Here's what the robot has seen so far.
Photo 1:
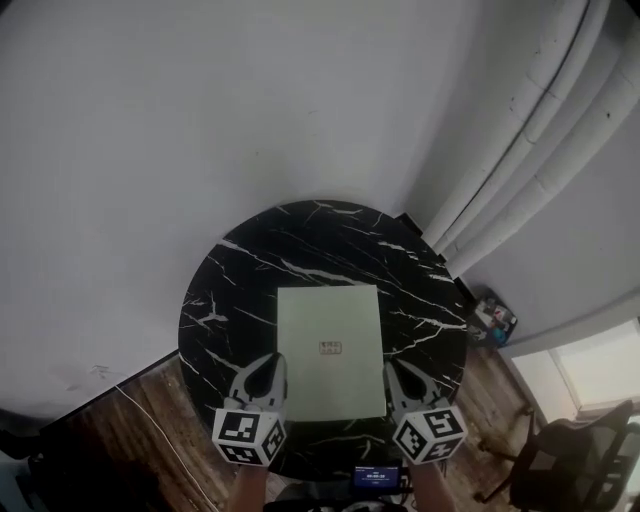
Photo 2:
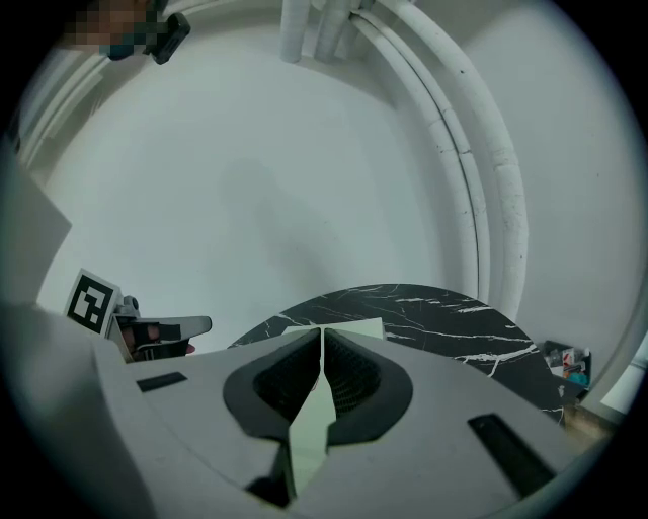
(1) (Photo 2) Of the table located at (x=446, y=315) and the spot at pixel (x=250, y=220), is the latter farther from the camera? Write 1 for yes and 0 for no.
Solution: 1
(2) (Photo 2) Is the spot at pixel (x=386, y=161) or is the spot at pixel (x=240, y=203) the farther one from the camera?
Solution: That would be the spot at pixel (x=386, y=161).
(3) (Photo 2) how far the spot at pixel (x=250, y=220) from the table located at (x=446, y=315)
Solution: ~67.5 cm
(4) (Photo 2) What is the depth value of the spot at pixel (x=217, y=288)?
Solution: 54.1 cm from the camera.
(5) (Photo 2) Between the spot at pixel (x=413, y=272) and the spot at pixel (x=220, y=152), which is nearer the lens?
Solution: Pretty sure it's the spot at pixel (x=220, y=152).
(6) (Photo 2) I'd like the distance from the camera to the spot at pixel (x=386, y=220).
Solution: 67.1 cm.
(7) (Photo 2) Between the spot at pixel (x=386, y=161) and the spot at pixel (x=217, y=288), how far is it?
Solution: Estimated: 94.4 cm.
